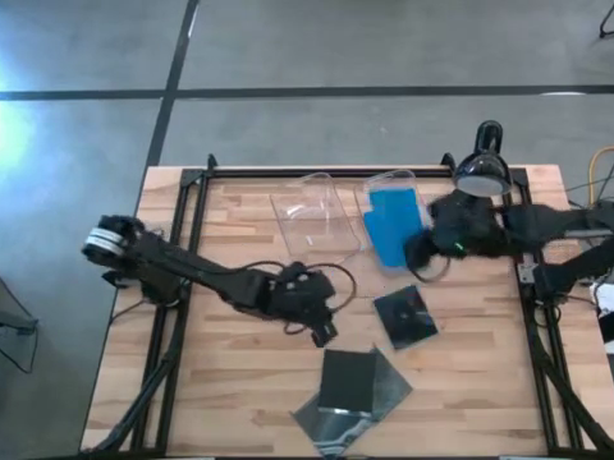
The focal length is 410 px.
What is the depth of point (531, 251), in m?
0.628
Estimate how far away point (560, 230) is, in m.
0.630
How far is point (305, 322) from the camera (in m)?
0.706
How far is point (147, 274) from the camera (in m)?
0.822
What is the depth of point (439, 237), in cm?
65.3
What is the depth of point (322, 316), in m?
0.829
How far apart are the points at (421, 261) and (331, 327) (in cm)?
22.6
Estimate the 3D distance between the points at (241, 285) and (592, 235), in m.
0.584
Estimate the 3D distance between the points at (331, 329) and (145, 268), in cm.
38.9
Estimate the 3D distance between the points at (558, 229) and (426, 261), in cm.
22.0
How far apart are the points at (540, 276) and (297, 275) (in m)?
0.540
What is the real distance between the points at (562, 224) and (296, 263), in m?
0.514
